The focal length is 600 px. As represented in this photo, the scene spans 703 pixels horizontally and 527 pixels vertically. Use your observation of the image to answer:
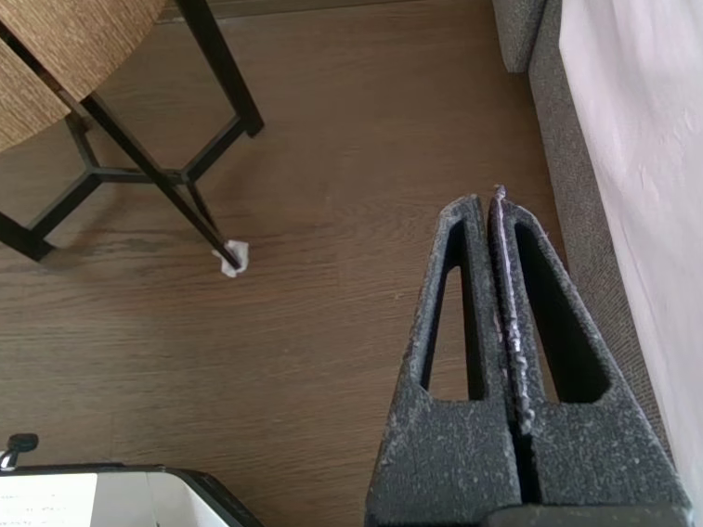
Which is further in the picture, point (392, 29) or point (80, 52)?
point (392, 29)

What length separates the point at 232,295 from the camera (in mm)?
918

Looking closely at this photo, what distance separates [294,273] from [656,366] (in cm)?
56.8

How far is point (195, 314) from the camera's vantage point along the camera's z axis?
91.7 centimetres

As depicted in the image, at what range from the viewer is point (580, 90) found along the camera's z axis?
1.744ft

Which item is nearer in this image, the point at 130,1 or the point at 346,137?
the point at 130,1

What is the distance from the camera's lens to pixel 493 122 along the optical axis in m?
0.938

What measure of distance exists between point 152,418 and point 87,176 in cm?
36.1

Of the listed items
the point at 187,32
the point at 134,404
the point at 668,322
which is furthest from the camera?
the point at 187,32

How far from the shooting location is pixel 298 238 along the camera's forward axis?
930 millimetres

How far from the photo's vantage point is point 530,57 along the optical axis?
780 mm

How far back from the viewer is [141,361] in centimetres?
90.7

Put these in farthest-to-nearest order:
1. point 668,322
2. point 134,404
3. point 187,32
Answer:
point 187,32 > point 134,404 > point 668,322

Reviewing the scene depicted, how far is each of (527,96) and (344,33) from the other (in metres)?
0.337

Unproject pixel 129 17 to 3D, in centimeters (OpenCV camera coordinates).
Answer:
(-16.3, -18.4, 46.2)

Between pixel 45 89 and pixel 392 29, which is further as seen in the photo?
pixel 392 29

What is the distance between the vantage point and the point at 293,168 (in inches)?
38.20

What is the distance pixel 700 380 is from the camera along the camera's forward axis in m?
0.391

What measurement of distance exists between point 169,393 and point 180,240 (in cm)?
22.9

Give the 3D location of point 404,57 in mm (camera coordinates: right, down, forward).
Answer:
(90, -352, 1003)

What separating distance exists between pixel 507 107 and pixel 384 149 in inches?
8.37

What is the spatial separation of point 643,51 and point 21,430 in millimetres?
909

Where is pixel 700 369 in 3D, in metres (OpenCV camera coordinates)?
(0.243, 0.075, 0.389)
